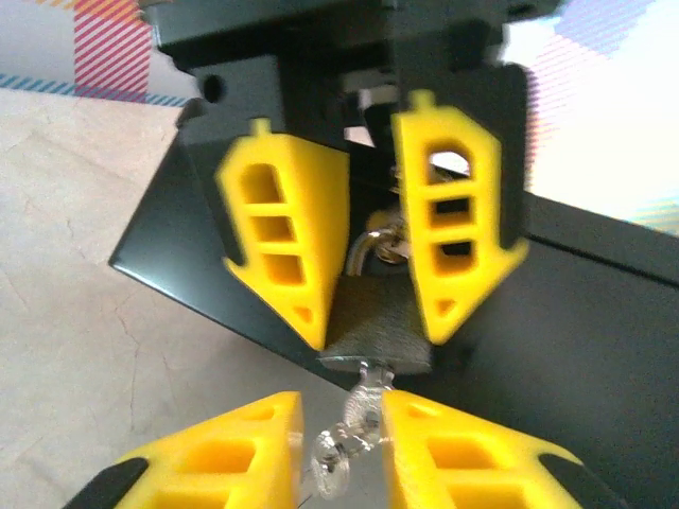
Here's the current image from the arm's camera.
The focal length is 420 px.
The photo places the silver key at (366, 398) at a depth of 109 mm.
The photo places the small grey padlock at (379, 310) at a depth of 116 mm.
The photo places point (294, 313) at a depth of 114 mm.
